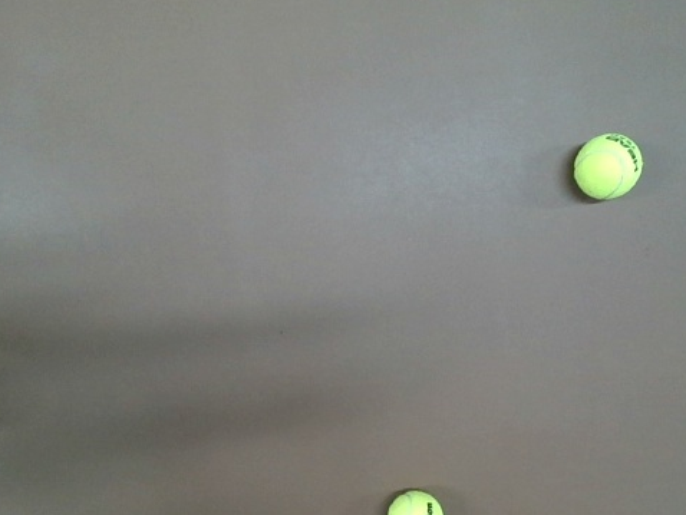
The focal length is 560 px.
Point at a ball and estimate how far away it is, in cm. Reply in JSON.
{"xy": [607, 162], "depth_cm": 56.2}
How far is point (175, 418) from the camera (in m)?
0.670
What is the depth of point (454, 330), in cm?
65.2
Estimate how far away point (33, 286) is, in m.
0.636
